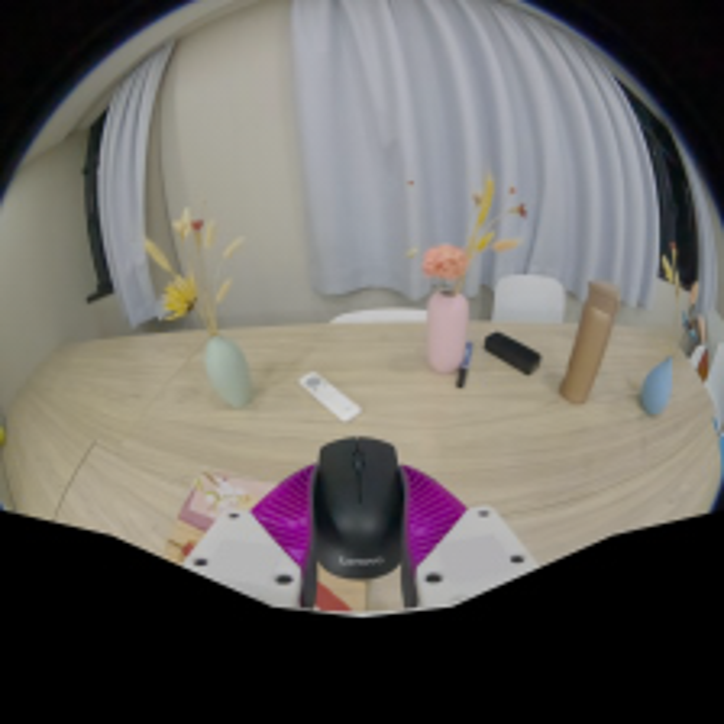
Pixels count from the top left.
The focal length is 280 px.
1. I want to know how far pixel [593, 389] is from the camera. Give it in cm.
Roughly 41.8 centimeters
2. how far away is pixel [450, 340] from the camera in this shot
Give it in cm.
Roughly 46.1 centimeters
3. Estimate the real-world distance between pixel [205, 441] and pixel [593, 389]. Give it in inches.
Roughly 28.5 inches
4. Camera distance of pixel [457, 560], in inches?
Roughly 2.7 inches
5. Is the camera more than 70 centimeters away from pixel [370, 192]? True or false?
True
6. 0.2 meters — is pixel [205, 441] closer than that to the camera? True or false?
False
